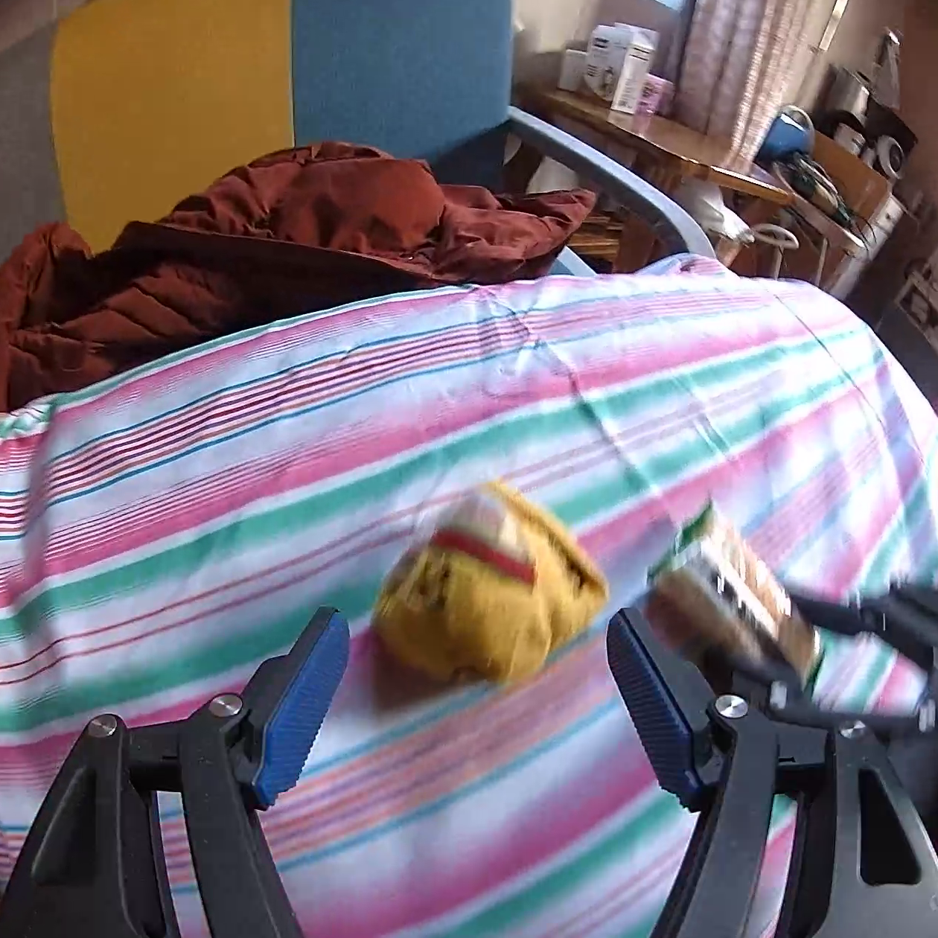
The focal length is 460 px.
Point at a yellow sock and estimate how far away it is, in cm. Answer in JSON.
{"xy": [487, 611], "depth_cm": 12.7}
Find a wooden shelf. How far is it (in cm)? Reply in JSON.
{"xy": [674, 142], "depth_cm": 64.5}
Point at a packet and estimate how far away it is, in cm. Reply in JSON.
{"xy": [733, 596], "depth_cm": 17.3}
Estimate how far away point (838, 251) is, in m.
1.225
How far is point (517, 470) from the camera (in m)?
0.209
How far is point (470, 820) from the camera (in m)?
0.131
